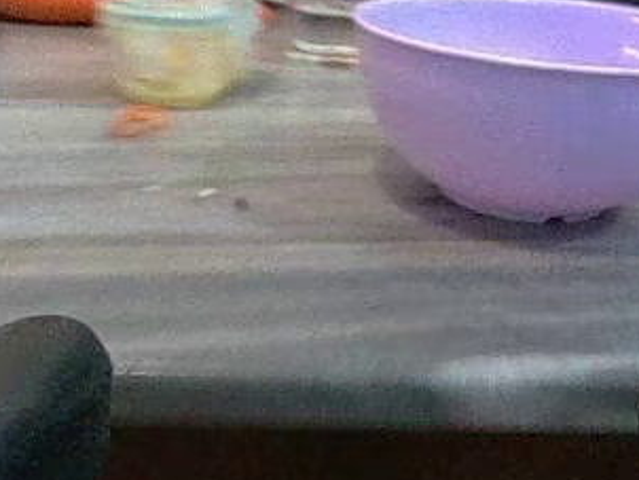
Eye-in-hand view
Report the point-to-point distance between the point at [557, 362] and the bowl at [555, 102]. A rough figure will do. 80 mm
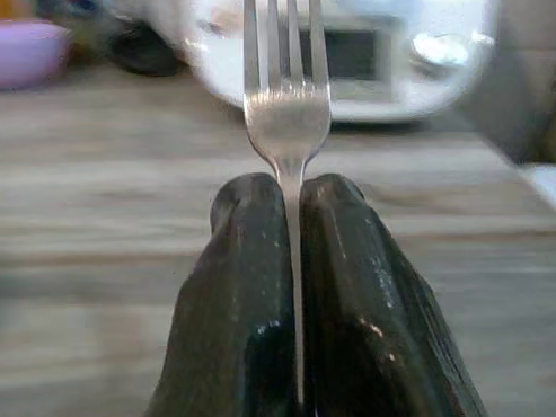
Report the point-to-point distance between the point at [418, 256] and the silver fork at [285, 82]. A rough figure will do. 172 mm
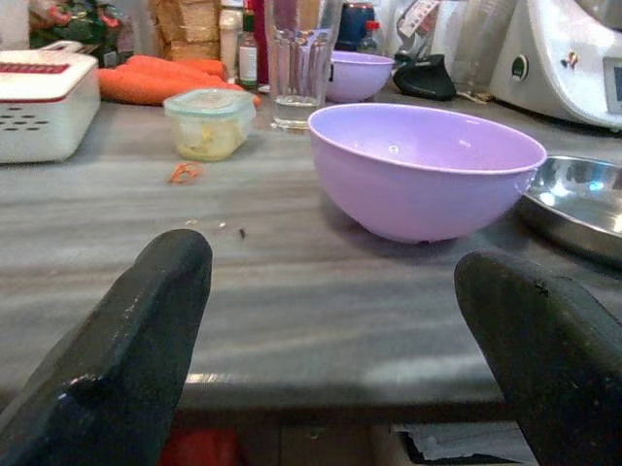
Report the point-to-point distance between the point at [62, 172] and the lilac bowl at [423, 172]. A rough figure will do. 268 mm
